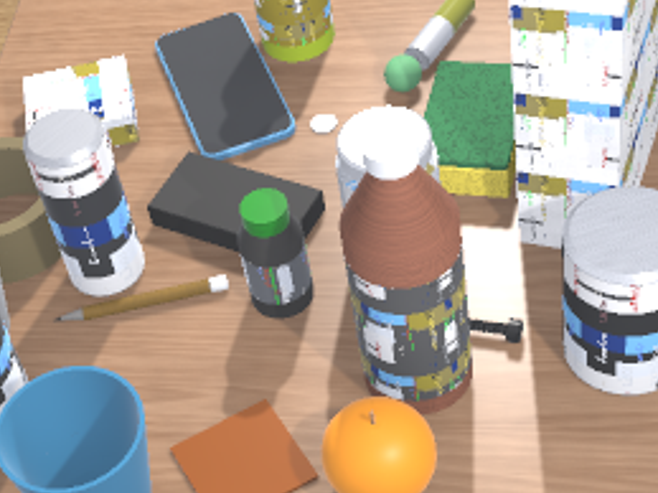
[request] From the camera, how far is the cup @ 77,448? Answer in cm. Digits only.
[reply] 95.7
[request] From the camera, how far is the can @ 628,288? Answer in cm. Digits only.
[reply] 89.3
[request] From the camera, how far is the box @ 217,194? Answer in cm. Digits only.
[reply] 109.5
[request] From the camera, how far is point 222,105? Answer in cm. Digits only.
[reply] 117.3
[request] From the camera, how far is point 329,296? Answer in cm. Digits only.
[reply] 104.9
